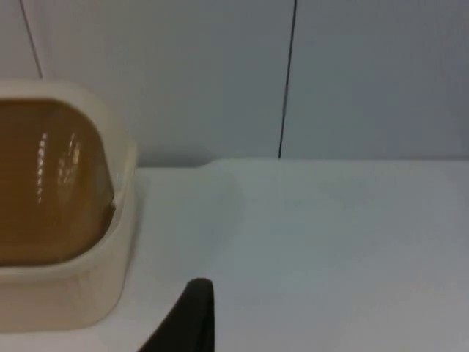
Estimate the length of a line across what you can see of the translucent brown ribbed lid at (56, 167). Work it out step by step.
Actual size ≈ 18.1 cm
Opposite edges: (56, 102), (56, 262)
Apparent size = 262 - 102 = 160 px
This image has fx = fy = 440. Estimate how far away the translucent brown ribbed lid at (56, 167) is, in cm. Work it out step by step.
Distance from the camera = focal length · actual size / apparent size = 440 · 18.1 / 160 = 49.8 cm
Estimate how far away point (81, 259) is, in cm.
47.9
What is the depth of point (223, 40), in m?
0.690
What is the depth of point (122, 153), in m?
0.590
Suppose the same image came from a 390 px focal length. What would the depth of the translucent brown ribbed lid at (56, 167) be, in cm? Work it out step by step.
Distance from the camera = focal length · actual size / apparent size = 390 · 18.1 / 160 = 44.1 cm
